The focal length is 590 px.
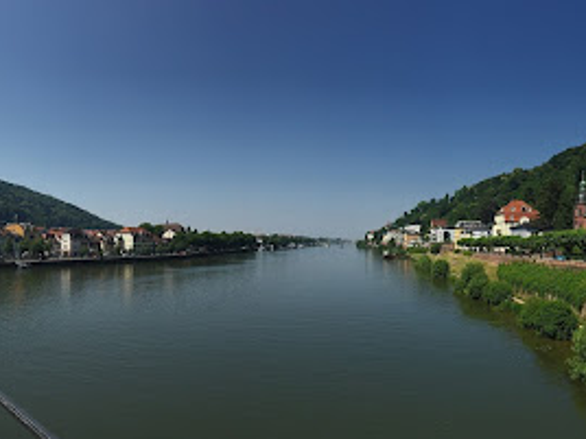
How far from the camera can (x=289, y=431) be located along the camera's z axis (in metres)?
21.0

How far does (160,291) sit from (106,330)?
928 inches

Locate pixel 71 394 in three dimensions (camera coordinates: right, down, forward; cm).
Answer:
(-918, 719, 2325)

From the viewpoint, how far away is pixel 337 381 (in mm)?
27389

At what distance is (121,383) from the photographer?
25.2m

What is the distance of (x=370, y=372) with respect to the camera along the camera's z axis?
2927 centimetres

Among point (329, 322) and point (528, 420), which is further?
point (329, 322)

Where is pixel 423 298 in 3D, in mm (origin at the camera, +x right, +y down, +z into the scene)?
(11842, 7467, 58599)

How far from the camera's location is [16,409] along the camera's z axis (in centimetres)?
223

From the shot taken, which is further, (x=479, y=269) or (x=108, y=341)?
(x=479, y=269)

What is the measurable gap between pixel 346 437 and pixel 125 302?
3525 centimetres

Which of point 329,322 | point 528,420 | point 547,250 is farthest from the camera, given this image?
point 547,250

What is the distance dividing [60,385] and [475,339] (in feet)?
82.0

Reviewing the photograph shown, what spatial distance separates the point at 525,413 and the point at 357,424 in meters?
6.70

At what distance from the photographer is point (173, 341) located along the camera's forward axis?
1362 inches

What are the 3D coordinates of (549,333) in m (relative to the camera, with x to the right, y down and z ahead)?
(14.84, 6.74, 37.75)

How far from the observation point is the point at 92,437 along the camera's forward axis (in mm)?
19051

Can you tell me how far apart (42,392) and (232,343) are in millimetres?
13159

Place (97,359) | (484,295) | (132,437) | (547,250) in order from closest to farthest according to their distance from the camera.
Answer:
1. (132,437)
2. (97,359)
3. (484,295)
4. (547,250)

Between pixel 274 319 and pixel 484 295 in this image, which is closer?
pixel 274 319

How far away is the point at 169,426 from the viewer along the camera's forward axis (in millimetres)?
20687

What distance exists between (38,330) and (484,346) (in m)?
27.1

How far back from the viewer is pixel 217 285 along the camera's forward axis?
227 feet
